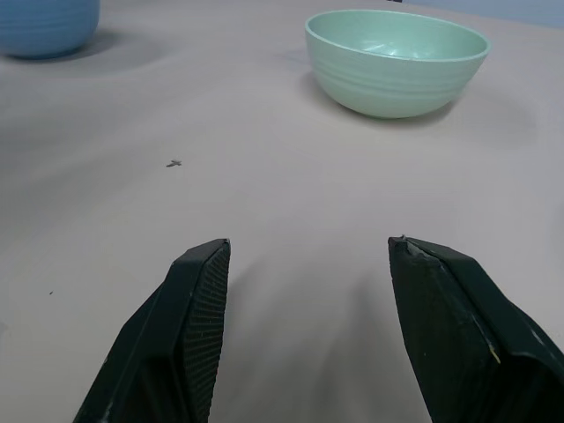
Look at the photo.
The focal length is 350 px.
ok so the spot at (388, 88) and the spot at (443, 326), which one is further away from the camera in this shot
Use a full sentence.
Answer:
Of the spot at (388, 88) and the spot at (443, 326), the camera is farther from the spot at (388, 88).
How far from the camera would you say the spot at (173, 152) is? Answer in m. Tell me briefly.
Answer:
The spot at (173, 152) sits 0.221 m from the camera.
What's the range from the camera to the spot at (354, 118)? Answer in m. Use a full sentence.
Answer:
The camera is separated from the spot at (354, 118) by 0.266 m.
